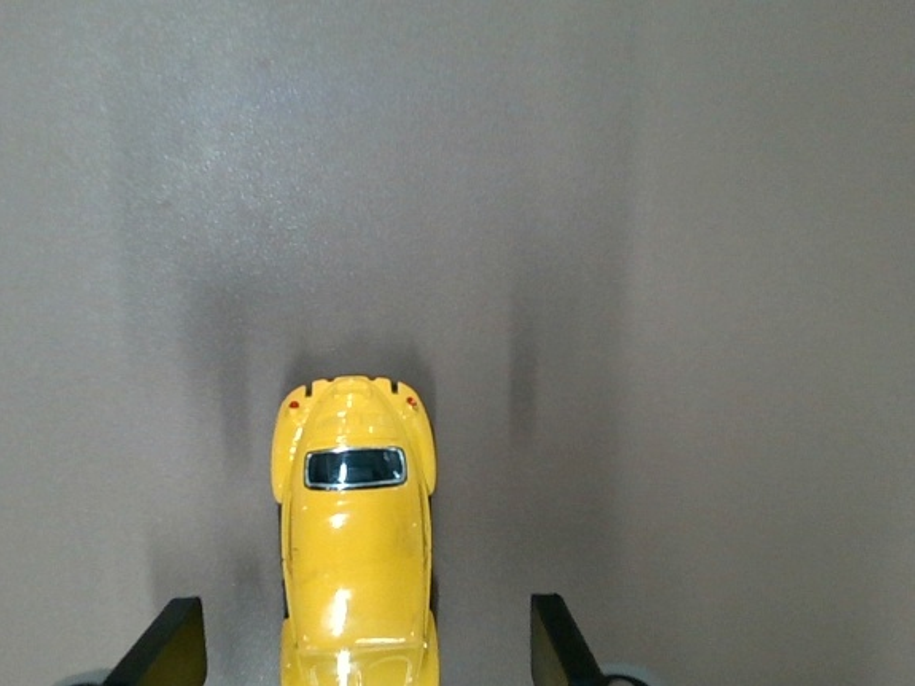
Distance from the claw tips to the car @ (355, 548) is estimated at 17 millimeters.
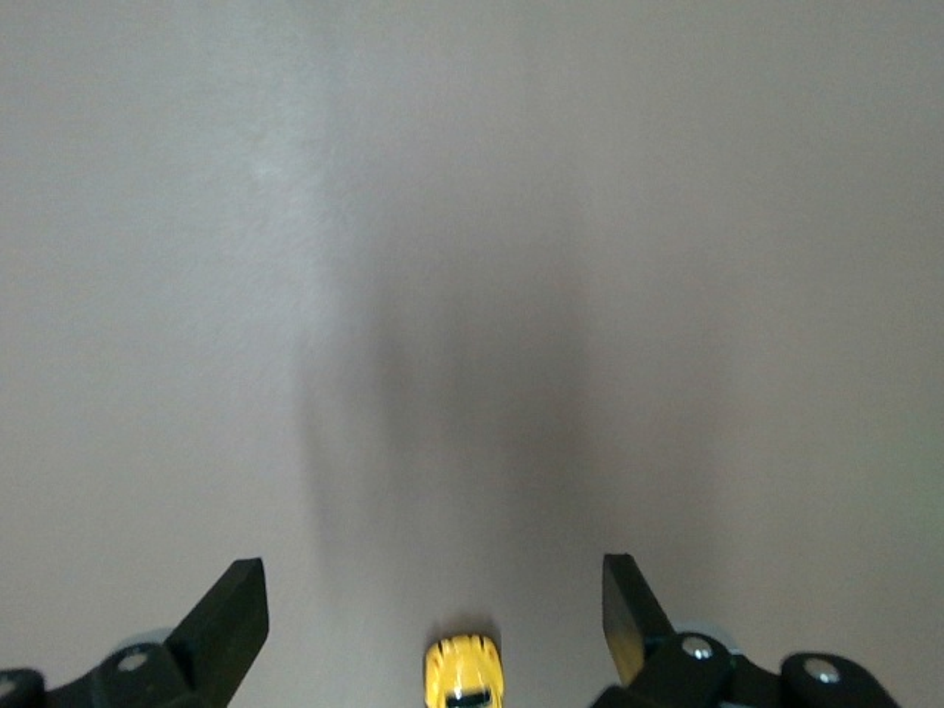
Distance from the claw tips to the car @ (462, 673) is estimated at 192 millimeters.
